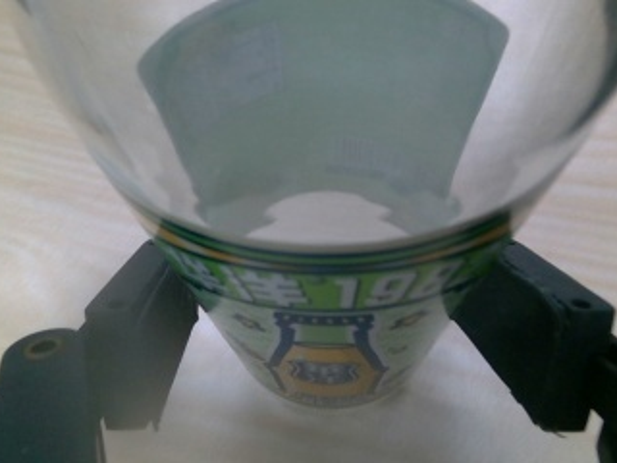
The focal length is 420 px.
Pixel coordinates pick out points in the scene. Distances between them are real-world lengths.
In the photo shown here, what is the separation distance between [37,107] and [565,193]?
251 mm

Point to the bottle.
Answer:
(334, 193)

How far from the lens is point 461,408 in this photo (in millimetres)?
131

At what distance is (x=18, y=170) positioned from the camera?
188 millimetres

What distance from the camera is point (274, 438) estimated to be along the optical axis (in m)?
0.13

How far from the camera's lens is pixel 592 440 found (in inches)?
4.21

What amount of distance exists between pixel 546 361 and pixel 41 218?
0.611 ft

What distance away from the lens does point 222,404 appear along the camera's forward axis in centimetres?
13.4

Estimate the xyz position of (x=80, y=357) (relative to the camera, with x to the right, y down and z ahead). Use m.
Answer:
(-0.034, 0.019, 0.060)

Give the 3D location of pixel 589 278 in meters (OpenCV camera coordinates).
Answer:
(0.097, 0.016, 0.150)

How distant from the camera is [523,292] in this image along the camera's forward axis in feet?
0.26

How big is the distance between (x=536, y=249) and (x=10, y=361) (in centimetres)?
16.0

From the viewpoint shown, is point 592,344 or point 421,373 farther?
point 421,373

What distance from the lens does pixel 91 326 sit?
0.07 metres

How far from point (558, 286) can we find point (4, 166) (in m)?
0.22

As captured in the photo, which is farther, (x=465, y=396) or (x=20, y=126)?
(x=20, y=126)

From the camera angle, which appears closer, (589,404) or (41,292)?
(589,404)

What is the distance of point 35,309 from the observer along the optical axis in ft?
0.50
